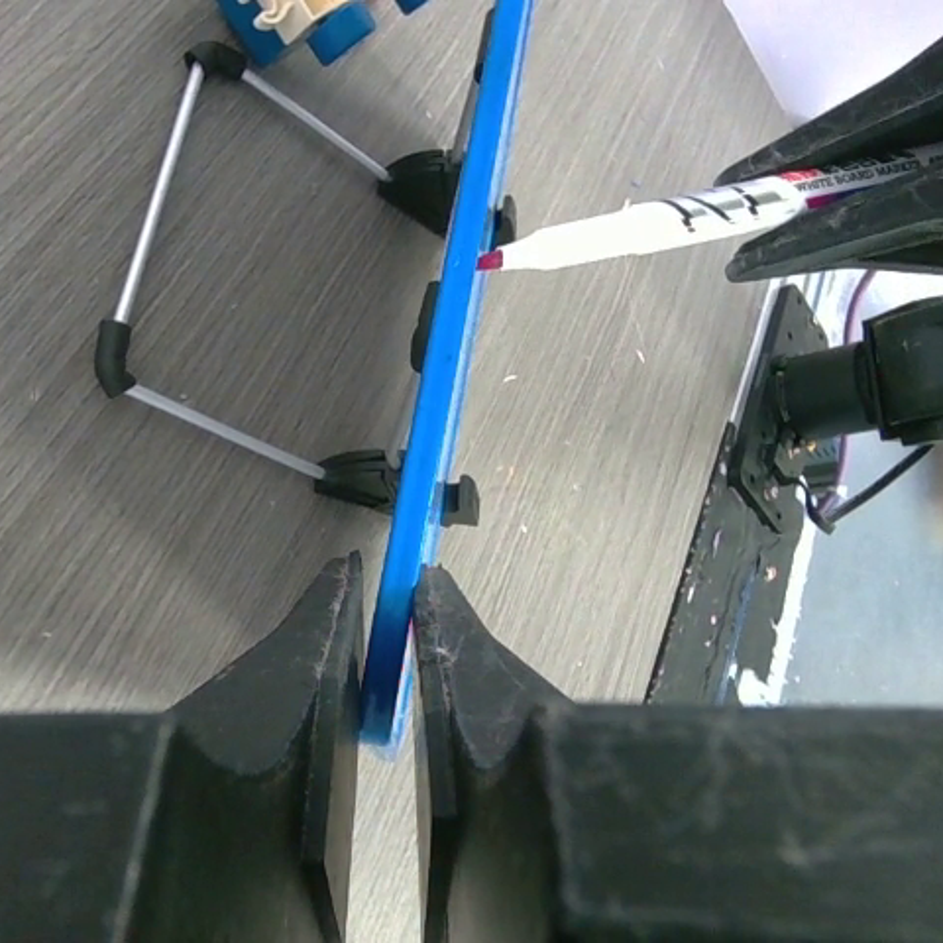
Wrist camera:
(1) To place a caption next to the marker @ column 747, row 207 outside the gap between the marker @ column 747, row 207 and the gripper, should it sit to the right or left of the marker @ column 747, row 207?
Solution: Right.
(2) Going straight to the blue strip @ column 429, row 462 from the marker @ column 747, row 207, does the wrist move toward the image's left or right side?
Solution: Left.
